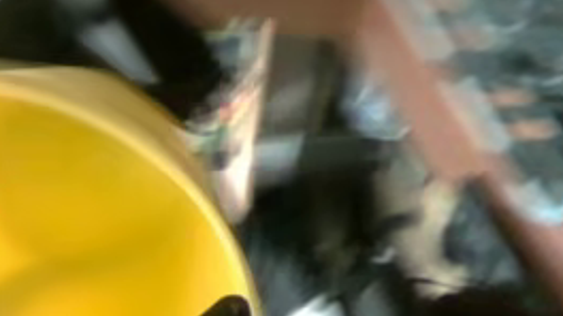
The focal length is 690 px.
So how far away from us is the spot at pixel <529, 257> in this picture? Around 54.5 centimeters.
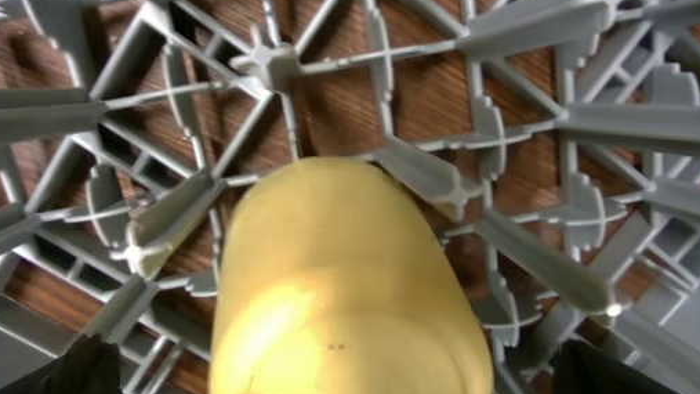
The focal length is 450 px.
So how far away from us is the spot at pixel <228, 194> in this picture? Around 18.3 centimeters.
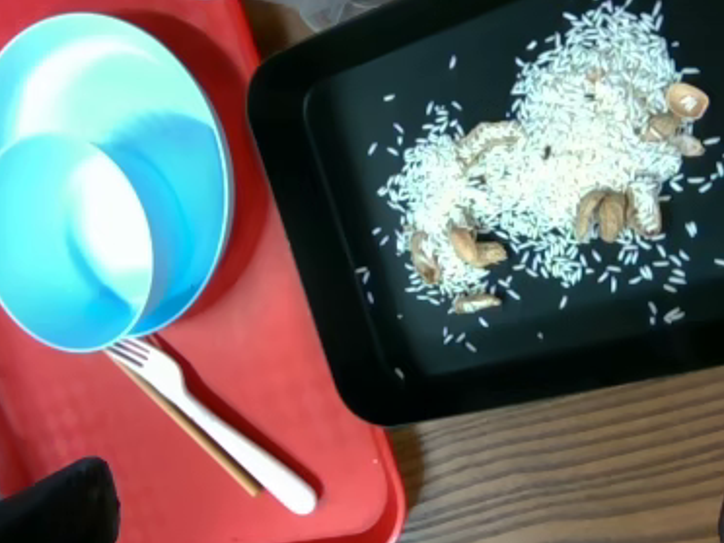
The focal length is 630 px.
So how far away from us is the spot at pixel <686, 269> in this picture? Around 27.7 centimeters.
